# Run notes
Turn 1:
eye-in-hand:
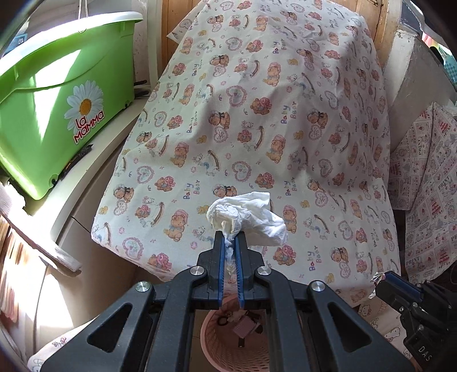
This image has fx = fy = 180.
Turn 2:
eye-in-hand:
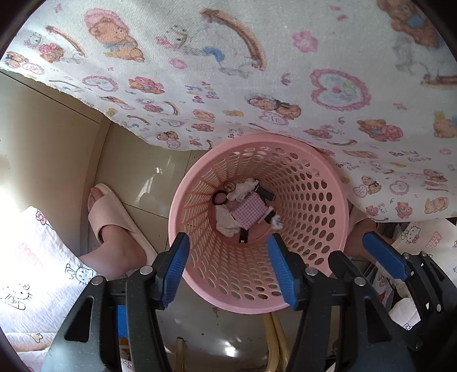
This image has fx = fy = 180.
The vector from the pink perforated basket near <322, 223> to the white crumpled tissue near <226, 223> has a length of 21.8 centimeters.
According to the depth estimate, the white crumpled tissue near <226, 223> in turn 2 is 40.5 centimeters from the camera.
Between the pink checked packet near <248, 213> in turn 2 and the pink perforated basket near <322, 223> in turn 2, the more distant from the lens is the pink checked packet.
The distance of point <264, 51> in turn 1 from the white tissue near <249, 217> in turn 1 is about 29.0 centimeters.
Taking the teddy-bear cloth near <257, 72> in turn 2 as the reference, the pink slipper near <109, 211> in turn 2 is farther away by 26.8 centimeters.
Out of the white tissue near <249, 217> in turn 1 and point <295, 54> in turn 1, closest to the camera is the white tissue near <249, 217> in turn 1.
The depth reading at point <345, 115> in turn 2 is 7.9 centimeters.
